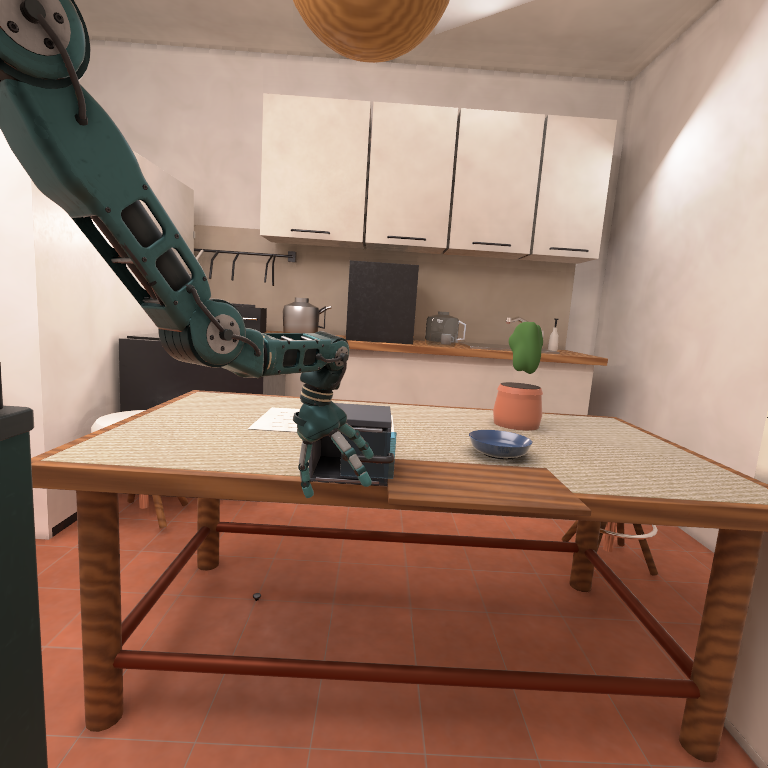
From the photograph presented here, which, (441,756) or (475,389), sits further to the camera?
(475,389)

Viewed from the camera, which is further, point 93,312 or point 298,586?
point 93,312

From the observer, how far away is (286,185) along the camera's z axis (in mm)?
3196

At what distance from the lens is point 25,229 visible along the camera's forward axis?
74.78 inches

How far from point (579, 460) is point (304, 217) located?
261.4cm

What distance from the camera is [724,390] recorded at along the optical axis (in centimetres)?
241.8

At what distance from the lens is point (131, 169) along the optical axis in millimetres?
487

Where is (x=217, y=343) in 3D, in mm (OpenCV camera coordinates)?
(-218, -53, 600)

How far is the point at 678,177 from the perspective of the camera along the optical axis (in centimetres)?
291.7

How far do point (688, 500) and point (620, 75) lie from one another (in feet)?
12.327

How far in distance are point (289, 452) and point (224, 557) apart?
3.703 ft

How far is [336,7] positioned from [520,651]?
2213 millimetres

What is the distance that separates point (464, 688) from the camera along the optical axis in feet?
4.674

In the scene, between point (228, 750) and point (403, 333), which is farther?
point (403, 333)

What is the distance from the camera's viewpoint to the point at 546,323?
3742 mm

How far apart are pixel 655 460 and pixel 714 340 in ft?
5.164

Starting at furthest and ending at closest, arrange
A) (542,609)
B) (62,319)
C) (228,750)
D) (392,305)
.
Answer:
(392,305) → (62,319) → (542,609) → (228,750)

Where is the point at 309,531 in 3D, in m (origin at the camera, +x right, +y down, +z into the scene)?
(-0.319, 0.631, 1.959)

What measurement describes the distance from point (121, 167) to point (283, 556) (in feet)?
6.332

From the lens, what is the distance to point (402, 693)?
1.390 m

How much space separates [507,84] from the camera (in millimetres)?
3576

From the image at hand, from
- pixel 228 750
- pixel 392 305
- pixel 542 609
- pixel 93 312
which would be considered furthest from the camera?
pixel 392 305

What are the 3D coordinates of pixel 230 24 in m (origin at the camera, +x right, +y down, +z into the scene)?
(-1.073, -2.512, 3.197)
